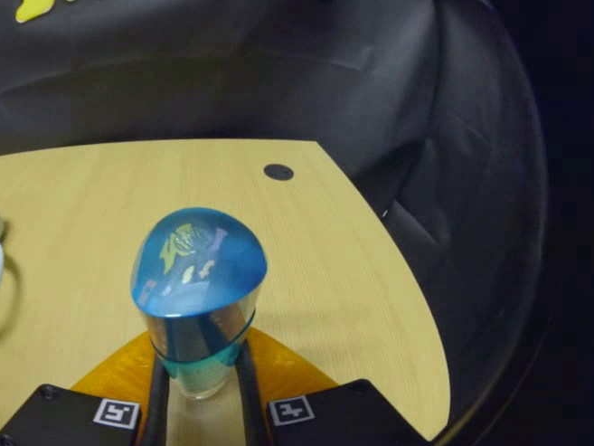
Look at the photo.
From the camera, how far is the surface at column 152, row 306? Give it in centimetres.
6.7 centimeters.
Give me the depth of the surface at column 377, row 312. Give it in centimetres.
31.1 centimeters.
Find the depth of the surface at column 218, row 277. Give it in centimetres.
7.5 centimeters.
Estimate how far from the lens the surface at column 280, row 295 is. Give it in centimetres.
30.4 centimeters.
